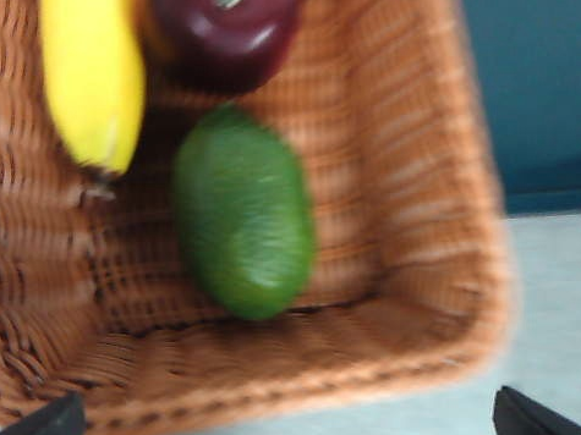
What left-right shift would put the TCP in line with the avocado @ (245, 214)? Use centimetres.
left 1.8 centimetres
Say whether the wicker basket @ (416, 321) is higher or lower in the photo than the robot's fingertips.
higher
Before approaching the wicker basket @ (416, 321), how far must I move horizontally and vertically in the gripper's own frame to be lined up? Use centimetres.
right 5.0 centimetres; down 2.9 centimetres
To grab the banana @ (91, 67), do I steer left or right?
left
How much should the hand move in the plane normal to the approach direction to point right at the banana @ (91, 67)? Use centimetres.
left 7.6 centimetres; up 7.0 centimetres
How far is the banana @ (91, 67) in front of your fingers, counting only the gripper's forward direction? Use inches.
about 4.6 inches
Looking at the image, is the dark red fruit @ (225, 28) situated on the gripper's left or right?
left
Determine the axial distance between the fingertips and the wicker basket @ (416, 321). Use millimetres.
about 102 millimetres
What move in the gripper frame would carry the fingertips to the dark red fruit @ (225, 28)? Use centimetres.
left 2.5 centimetres; up 8.3 centimetres; forward 11.9 centimetres
